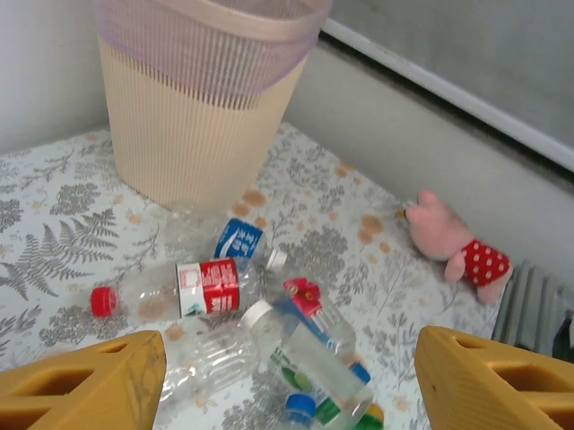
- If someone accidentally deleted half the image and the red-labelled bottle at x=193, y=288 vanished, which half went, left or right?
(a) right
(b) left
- b
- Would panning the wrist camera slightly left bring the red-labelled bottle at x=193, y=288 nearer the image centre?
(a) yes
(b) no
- a
